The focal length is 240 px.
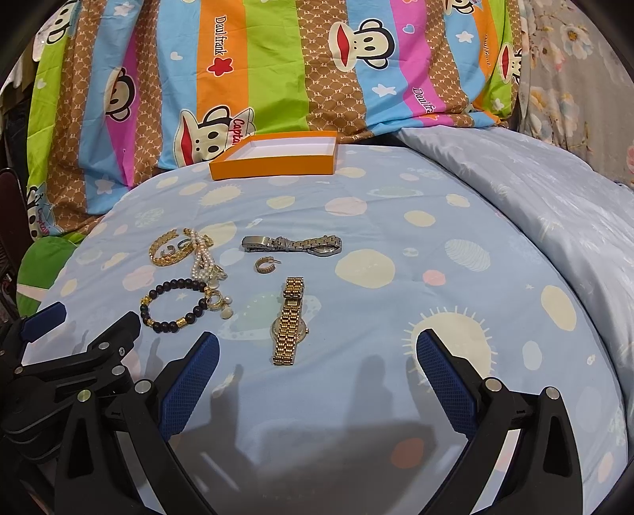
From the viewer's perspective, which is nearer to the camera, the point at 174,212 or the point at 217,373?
the point at 217,373

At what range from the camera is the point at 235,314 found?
0.170 metres

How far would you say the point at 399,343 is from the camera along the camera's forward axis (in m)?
0.146

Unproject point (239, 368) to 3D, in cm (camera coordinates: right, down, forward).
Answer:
(-4.9, 6.4, 13.9)

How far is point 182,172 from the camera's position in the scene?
0.448 meters

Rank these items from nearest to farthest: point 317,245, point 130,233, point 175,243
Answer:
1. point 317,245
2. point 175,243
3. point 130,233

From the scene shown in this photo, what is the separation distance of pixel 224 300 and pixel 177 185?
328mm

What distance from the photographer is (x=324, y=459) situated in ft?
0.322

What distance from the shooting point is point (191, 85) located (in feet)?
1.397

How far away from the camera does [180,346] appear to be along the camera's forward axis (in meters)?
0.150

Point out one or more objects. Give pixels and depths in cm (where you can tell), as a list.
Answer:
- gold watch (290, 320): 15.9 cm
- pale blue quilt (535, 190)
- orange box (277, 157): 34.8 cm

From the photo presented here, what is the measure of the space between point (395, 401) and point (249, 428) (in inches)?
3.28

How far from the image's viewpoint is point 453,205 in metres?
0.275

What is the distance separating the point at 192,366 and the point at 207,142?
0.573m

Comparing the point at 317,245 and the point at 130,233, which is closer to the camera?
the point at 317,245

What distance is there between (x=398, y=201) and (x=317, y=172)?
0.139m

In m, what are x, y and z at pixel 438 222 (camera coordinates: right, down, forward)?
(0.133, -0.049, 0.246)

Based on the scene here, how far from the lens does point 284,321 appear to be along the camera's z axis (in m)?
0.159
